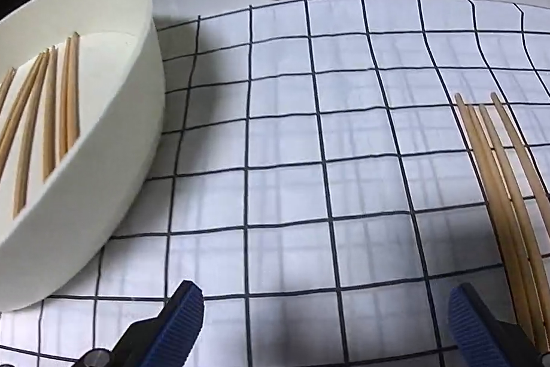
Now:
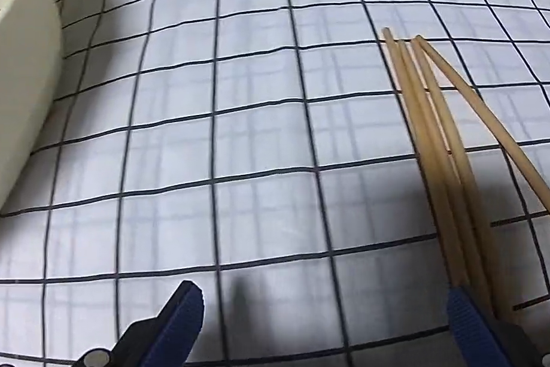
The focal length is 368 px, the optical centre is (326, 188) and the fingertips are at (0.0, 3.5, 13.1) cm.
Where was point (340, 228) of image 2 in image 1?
[432, 260]
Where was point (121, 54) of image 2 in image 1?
[224, 97]
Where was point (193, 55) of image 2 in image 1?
[297, 107]
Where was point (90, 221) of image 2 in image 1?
[212, 248]
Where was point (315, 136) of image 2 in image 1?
[410, 185]
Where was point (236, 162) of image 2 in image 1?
[349, 204]
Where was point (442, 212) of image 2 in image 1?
[507, 250]
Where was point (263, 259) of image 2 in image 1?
[375, 282]
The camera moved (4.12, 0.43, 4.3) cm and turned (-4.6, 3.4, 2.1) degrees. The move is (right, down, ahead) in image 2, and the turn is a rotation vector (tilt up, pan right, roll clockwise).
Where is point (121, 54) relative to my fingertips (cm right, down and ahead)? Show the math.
Match in image 1: (224, 97)
Lens distortion: too large to triangulate
Depth ≈ 19.6 cm
Right of the camera ≈ -13.1 cm
Down from the camera ≈ -8.6 cm
Offset = (right, down, depth) - fingertips = (-13.1, -8.6, 19.6) - (0.0, 3.5, 13.1) = (-13.1, -12.1, 6.5) cm
Between the fingers? no
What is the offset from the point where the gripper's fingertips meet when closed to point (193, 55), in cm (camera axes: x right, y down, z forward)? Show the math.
Match in image 1: (297, 107)
Lens distortion: too large to triangulate
Depth ≈ 19.3 cm
Right of the camera ≈ -7.7 cm
Down from the camera ≈ -7.7 cm
Offset = (right, down, depth) - fingertips = (-7.7, -7.7, 19.3) - (0.0, 3.5, 13.1) = (-7.7, -11.2, 6.2) cm
Between the fingers? no
